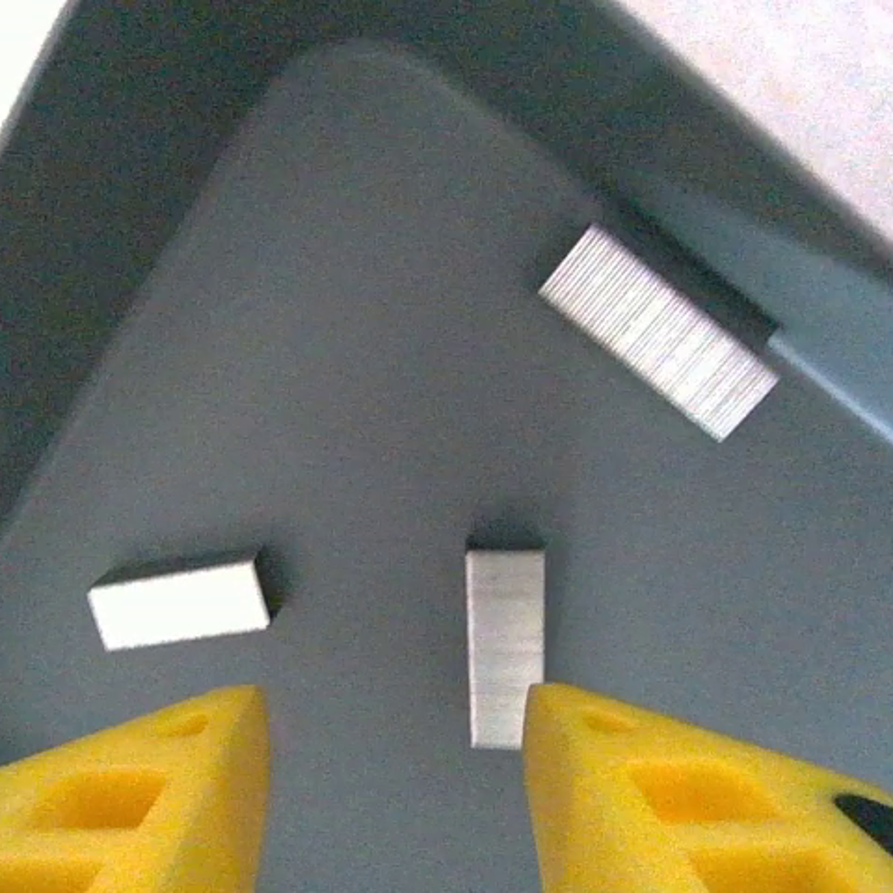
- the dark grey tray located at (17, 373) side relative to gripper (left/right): left
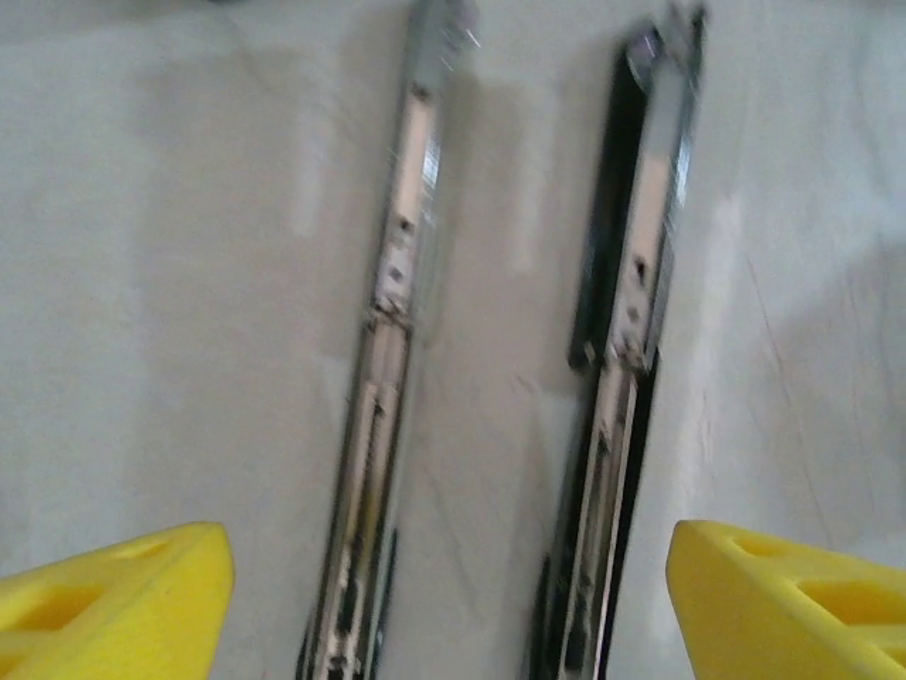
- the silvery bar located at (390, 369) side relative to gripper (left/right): left
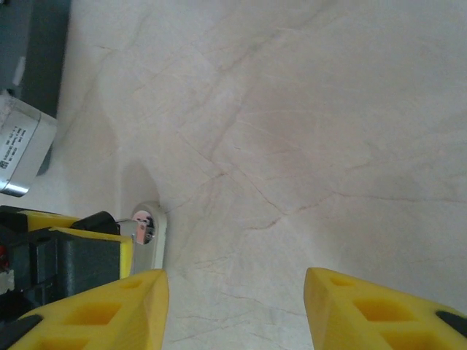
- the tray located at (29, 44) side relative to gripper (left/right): left
